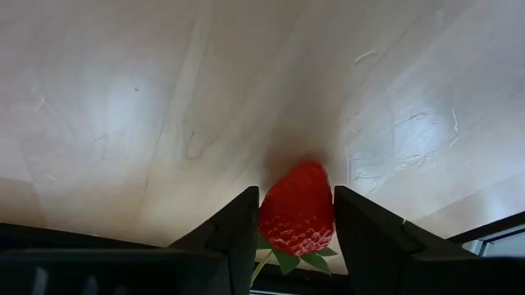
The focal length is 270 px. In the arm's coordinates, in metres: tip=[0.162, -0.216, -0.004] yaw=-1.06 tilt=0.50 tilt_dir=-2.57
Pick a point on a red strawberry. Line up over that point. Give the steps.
Red strawberry: pixel (297, 215)
Where the gripper would land: (289, 196)
Gap right in the picture ≈ 0.002 m
Gap up in the picture ≈ 0.003 m
Picture right, in the arm's axes = (cos(yaw), sin(yaw)) = (cos(-1.06), sin(-1.06)) = (0.489, -0.872)
Picture up, in the arm's axes = (-sin(yaw), cos(yaw)) = (0.872, 0.489)
Move = gap right × picture right + gap up × picture up = 0.002 × (0.489, -0.872) + 0.003 × (0.872, 0.489) = (0.004, 0.000) m
Target = tip + move = (0.162, -0.216) + (0.004, 0.000) = (0.166, -0.216) m
Length of the move = √(0.004² + 0.000²) = 0.004 m
Lined up to begin with (within 0.02 m)? 0.004 < 0.02, so yes
